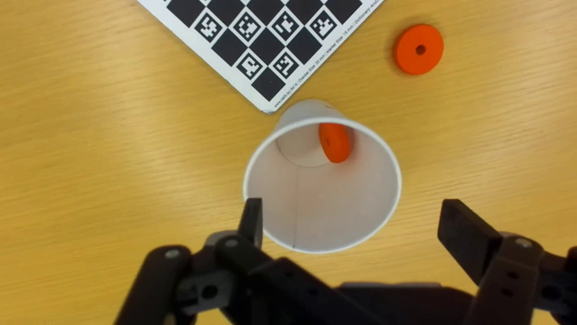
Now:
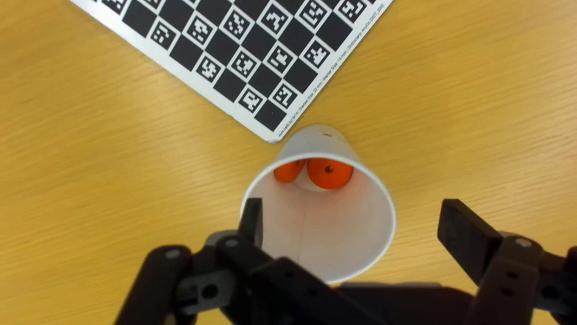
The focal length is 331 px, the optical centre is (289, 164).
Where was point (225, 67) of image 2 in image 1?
[227, 27]
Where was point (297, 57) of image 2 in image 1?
[303, 25]
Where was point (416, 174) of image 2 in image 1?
[404, 156]
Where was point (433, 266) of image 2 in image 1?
[409, 247]
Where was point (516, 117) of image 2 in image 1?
[500, 108]
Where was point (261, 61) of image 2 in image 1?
[266, 26]
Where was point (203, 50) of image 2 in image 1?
[205, 6]
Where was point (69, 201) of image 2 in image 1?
[31, 161]
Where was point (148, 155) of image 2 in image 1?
[129, 116]
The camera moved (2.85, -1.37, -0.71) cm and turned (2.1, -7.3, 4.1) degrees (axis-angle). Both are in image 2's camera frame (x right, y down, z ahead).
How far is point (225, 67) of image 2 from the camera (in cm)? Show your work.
In image 1: (227, 27)
Lens distortion: small
Without the rotation = (227, 27) rotated by (-2.1, 7.3, -4.1) degrees = (262, 46)
Shift in x = 262 − 225 = 37 px
Pixels from centre = 262 − 289 = -27 px
Depth = (focal length × move right − pixels from centre × move ahead) / shift = (331 × 2.85 − (-27) × (-0.71)) / 37 = (943.35 − 19.17) / 37 = 924.18 / 37 = 25.0 cm
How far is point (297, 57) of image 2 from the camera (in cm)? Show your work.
In image 1: (303, 25)
Lens distortion: small
Without the rotation = (303, 25) rotated by (-2.1, 7.3, -4.1) degrees = (336, 35)
Shift in x = 336 − 297 = 39 px
Pixels from centre = 336 − 289 = 47 px
Depth = (focal length × move right − pixels from centre × move ahead) / shift = (331 × 2.85 − 47 × (-0.71)) / 39 = (943.35 − (-33.37)) / 39 = 976.72 / 39 = 25.0 cm
